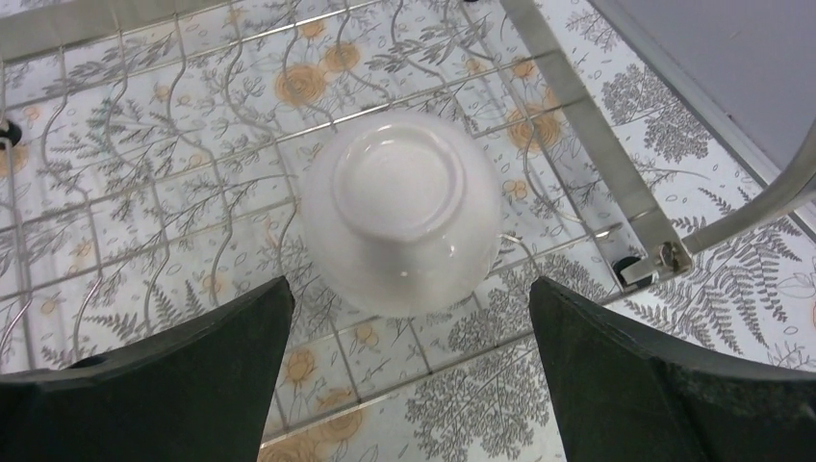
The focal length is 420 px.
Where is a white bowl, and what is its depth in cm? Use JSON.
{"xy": [400, 206], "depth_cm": 18.2}
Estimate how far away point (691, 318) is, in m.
0.267
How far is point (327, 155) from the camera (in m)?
0.198
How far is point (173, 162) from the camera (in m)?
0.304
